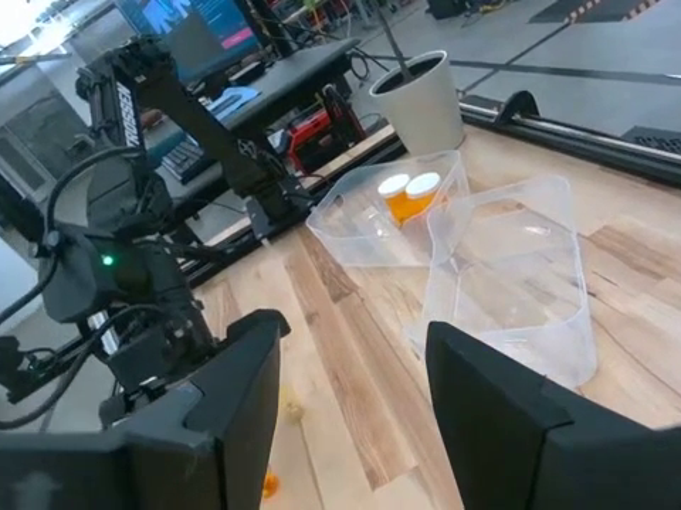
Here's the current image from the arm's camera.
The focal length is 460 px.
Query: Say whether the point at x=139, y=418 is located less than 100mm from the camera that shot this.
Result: yes
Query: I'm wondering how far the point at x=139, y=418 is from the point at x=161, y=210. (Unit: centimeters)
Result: 38
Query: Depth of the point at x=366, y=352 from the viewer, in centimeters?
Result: 51
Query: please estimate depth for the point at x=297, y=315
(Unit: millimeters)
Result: 626
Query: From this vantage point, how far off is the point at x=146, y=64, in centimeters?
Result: 53
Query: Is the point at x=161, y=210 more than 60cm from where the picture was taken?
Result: no
